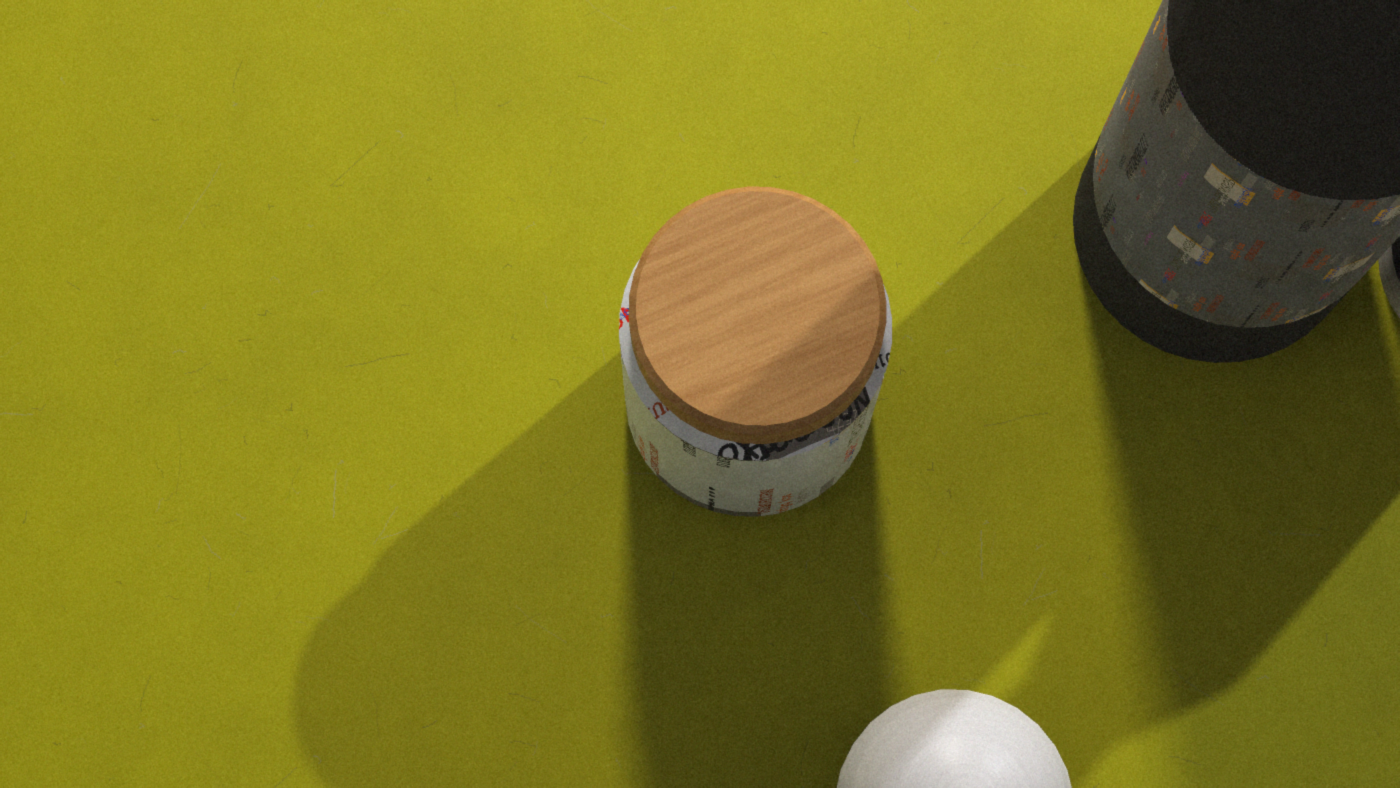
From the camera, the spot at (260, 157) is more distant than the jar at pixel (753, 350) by 4.7 inches.
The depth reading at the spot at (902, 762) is 26.4 inches.
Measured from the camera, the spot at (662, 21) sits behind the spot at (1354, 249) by 5.2 inches.
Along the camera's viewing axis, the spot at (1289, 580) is 29.3 inches out.
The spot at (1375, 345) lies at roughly 30.1 inches from the camera.
